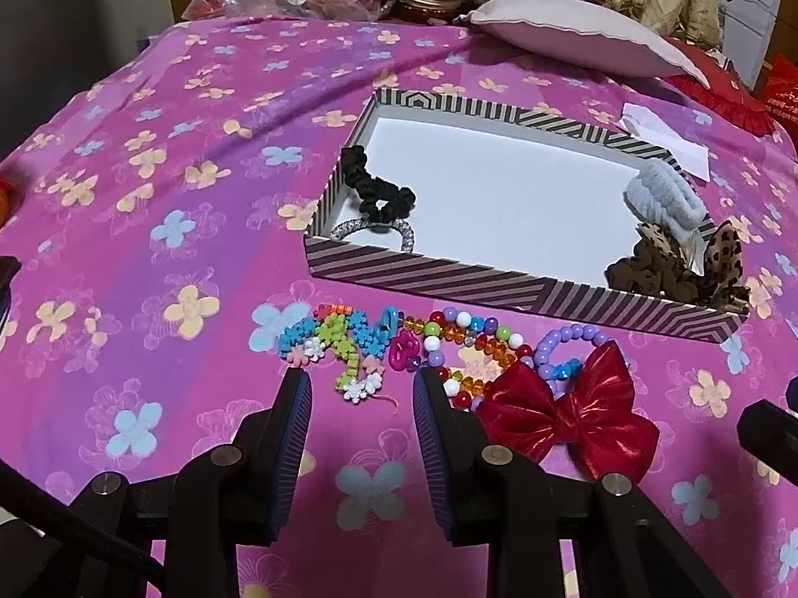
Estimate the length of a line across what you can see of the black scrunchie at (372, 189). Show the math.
True size ≈ 6.3 cm
Edge pixels: (340, 161), (404, 218)
Size in pixels = √((404 − 340)² + (218 − 161)²) = 86 px
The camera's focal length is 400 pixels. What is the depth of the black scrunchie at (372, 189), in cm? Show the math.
Depth = focal length × true size / size in pixels = 400 × 6.3 / 86 = 29.3 cm
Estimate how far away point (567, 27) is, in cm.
45.1
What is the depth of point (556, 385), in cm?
20.3
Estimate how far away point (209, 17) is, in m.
0.78
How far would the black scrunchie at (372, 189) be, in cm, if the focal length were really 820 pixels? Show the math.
Depth = focal length × true size / size in pixels = 820 × 6.3 / 86 = 60.1 cm
